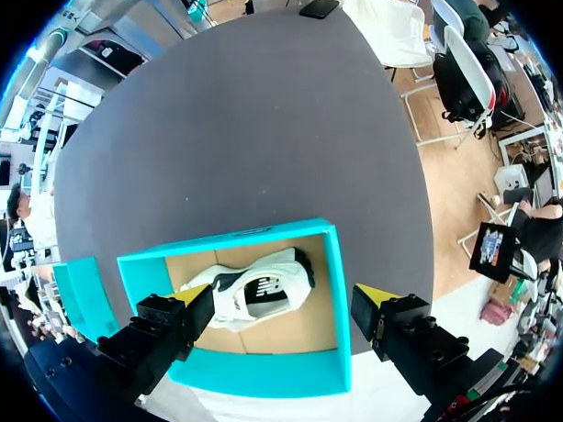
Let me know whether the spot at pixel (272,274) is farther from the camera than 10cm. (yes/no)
yes

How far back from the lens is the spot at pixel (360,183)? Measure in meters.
Roughly 0.336m from the viewpoint.

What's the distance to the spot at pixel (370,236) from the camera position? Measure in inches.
It's roughly 13.2in from the lens.

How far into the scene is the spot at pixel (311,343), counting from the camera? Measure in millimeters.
Looks like 343mm.

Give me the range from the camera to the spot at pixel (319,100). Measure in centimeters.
Depth: 34.3cm.

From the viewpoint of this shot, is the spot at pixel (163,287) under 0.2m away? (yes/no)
no

